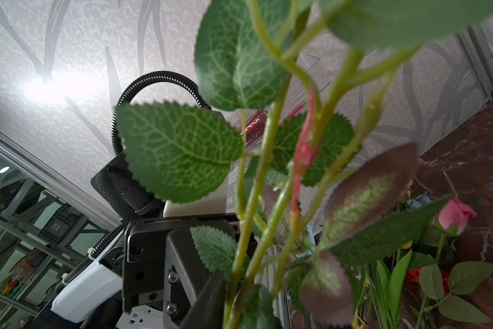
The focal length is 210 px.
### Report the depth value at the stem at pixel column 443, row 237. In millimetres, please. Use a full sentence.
From the lens, the stem at pixel column 443, row 237 is about 345 mm away.

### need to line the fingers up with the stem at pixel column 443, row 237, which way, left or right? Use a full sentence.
To center on the stem at pixel column 443, row 237, the arm must translate right.

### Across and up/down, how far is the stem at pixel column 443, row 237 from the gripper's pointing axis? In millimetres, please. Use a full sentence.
In gripper coordinates, pointing the fingers straight at the stem at pixel column 443, row 237 calls for a shift of 292 mm to the right and 176 mm down.

